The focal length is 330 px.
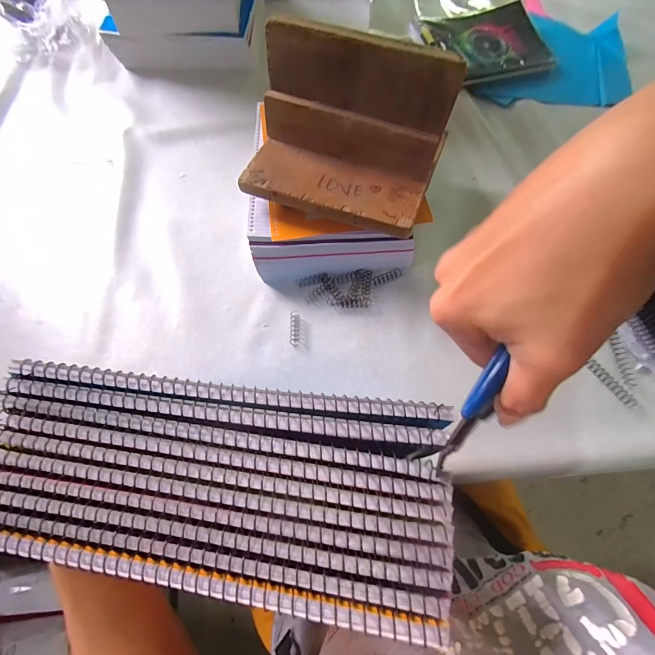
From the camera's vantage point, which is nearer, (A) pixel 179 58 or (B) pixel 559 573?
(B) pixel 559 573

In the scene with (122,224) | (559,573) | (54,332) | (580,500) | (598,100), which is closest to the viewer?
(559,573)

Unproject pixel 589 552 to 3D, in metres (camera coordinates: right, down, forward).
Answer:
(0.734, 0.633, 0.916)

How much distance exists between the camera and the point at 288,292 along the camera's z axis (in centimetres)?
43.4

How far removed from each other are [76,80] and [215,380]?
64.1 centimetres

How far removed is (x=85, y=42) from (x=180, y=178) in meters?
0.399

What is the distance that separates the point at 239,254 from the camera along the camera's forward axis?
468mm

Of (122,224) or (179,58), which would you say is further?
(179,58)

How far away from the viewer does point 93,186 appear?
512mm

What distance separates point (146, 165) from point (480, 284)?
57.5 centimetres

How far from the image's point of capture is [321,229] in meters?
0.397

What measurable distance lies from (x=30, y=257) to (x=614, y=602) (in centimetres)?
67.1

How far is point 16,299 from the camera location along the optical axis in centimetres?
42.4

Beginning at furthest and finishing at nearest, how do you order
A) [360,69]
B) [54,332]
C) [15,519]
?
1. [54,332]
2. [360,69]
3. [15,519]

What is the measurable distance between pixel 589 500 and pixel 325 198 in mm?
1202

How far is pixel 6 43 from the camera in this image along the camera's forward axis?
0.615 meters

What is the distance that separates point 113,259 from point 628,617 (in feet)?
1.939

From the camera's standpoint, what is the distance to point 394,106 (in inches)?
14.19

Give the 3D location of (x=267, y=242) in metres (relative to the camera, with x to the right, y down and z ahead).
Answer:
(-0.072, -0.100, 0.402)

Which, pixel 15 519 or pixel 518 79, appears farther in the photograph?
pixel 518 79

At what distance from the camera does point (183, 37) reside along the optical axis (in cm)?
57.0

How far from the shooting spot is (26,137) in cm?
54.8

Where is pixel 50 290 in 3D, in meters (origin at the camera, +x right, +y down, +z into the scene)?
(-0.360, -0.048, 0.437)
